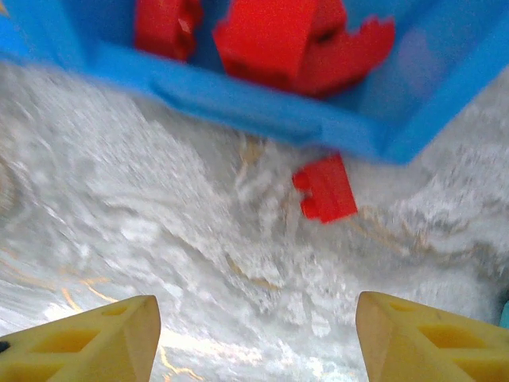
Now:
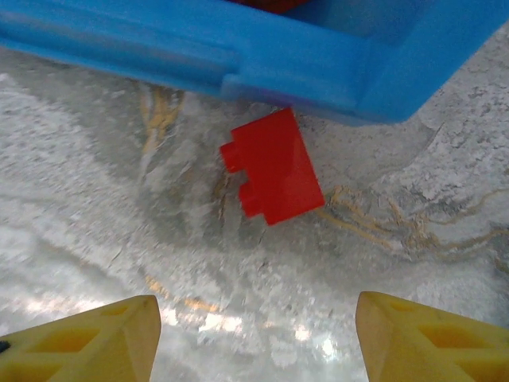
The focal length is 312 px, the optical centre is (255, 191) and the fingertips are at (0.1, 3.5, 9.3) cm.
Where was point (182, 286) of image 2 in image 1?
[253, 269]
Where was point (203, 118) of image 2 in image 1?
[278, 158]
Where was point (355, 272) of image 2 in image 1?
[375, 269]
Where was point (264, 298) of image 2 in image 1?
[309, 283]
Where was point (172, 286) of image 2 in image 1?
[247, 269]
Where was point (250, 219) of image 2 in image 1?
[304, 224]
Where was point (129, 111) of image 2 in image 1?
[231, 149]
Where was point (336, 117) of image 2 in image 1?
[366, 161]
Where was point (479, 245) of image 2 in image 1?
[466, 256]
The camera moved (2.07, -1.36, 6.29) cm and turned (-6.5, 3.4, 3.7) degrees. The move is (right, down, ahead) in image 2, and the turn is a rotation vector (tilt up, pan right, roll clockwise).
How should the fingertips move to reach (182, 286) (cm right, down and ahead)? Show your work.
In image 1: (253, 269)
Lens distortion: small
With the camera's turn undone = (253, 269) rotated by (6.5, -3.4, -3.7) degrees = (239, 233)
Parallax in x = 239 - 182 = 57 px
Pixels from centre = 239 - 255 = -16 px
Depth = (focal length * move right - pixels from centre * move ahead) / parallax = (312 * 2.07 - (-16) * 6.29) / 57 = (645.84 - (-100.64)) / 57 = 746.48 / 57 = 13.1 cm
Right of the camera = (x - centre x) * depth / focal length = (182 - 255) * 13.1 / 312 = -3.1 cm
Down from the camera = (y - centre y) * depth / focal length = (286 - 191) * 13.1 / 312 = 4.0 cm
From the fingertips = (right, down, depth) - fingertips = (-3.1, 4.0, 13.1) - (0.1, 3.5, 9.3) = (-3.2, 0.5, 3.8) cm
Between the fingers? no
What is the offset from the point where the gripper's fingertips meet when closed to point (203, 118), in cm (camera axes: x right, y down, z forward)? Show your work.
In image 1: (278, 158)
Lens distortion: small
With the camera's turn undone = (278, 158) rotated by (6.5, -3.4, -3.7) degrees = (256, 121)
Parallax in x = 256 - 203 = 53 px
Pixels from centre = 256 - 255 = 1 px
Depth = (focal length * move right - pixels from centre * move ahead) / parallax = (312 * 2.07 - 1 * 6.29) / 53 = (645.84 - 6.29) / 53 = 639.55 / 53 = 12.1 cm
Right of the camera = (x - centre x) * depth / focal length = (203 - 255) * 12.1 / 312 = -2.0 cm
Down from the camera = (y - centre y) * depth / focal length = (118 - 191) * 12.1 / 312 = -2.8 cm
From the fingertips = (right, down, depth) - fingertips = (-2.0, -2.8, 12.1) - (0.1, 3.5, 9.3) = (-2.1, -6.3, 2.8) cm
Between the fingers? no
